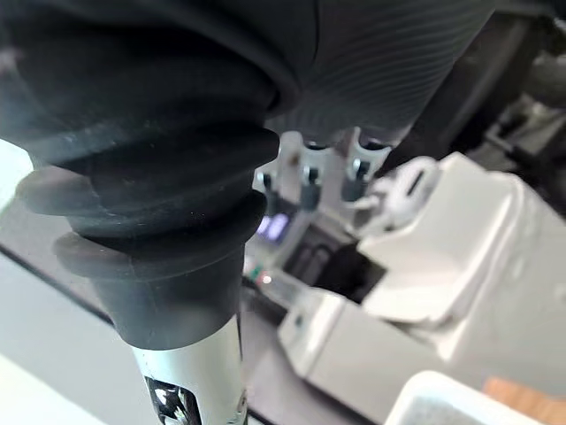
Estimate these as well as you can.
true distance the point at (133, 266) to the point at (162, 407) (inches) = 2.7
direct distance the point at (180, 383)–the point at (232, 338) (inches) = 0.9
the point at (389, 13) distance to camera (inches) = 2.4
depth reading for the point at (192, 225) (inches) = 2.5
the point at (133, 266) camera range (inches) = 2.4
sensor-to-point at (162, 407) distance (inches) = 3.8
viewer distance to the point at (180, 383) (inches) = 3.6
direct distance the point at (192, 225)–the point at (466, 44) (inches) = 3.5
